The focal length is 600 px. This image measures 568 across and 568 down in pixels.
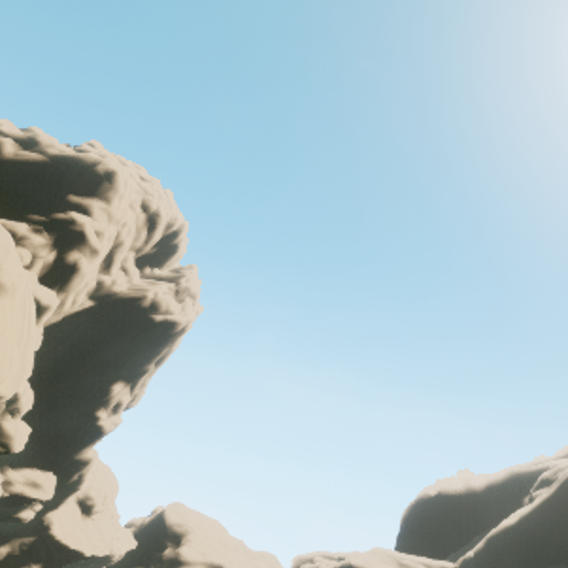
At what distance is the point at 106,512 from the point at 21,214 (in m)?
38.7

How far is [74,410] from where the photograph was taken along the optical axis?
187ft

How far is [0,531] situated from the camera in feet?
194

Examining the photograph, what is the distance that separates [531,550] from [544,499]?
500 cm

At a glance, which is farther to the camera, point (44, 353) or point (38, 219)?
point (44, 353)

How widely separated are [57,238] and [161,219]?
1364cm

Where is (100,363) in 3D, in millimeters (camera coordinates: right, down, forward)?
(-16095, 7472, 55969)

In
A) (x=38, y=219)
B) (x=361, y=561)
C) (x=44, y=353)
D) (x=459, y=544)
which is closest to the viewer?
(x=38, y=219)

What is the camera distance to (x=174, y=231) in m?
61.5

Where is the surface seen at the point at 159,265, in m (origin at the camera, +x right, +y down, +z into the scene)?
(-12.09, -1.50, 62.72)

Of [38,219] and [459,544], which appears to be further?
[459,544]

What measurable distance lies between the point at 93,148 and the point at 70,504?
36332 millimetres

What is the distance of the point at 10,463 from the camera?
5252 centimetres

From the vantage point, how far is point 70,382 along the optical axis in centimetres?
5473

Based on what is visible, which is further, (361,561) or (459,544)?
(459,544)

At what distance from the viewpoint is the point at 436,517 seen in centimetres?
7140

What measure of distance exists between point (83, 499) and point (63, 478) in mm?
7767

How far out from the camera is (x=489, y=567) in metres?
46.9

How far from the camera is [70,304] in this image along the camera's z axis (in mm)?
48598

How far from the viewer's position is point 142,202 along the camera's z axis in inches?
2210

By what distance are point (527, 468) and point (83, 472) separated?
155 ft

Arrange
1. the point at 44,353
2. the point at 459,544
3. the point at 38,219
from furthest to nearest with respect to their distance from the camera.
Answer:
the point at 459,544 → the point at 44,353 → the point at 38,219

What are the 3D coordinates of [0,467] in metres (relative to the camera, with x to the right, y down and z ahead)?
(-22.89, 15.34, 51.23)
